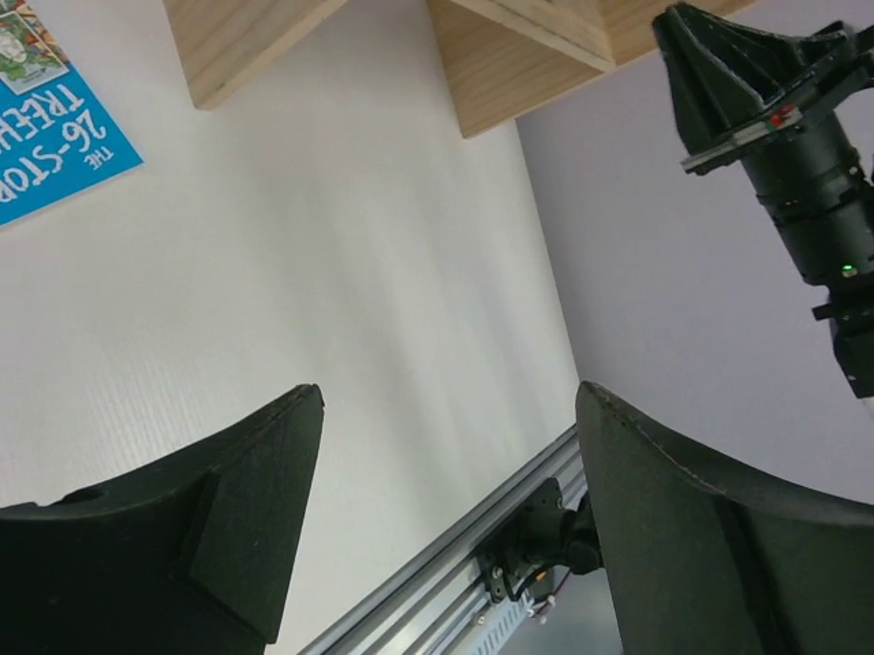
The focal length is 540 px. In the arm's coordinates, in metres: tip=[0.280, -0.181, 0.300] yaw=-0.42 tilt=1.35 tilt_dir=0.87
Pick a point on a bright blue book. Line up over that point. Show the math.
Bright blue book: at (64, 146)
Where the gripper would land: (90, 462)
Offset right in the image ≈ -0.061 m
Offset up in the image ≈ 0.181 m
Image right, in the arm's axes = (cos(yaw), sin(yaw)) = (cos(-0.42), sin(-0.42)) = (0.913, -0.408)
Image up, in the arm's axes = (-sin(yaw), cos(yaw)) = (0.408, 0.913)
Move = offset right * image right + offset up * image up = -0.061 * (0.913, -0.408) + 0.181 * (0.408, 0.913) = (0.018, 0.190) m
New position = tip + move = (0.280, -0.181) + (0.018, 0.190) = (0.298, 0.009) m
Length of the move = sqrt(0.018^2 + 0.190^2) = 0.191 m
Already lined up (within 0.02 m)? 0.191 >= 0.02, so no
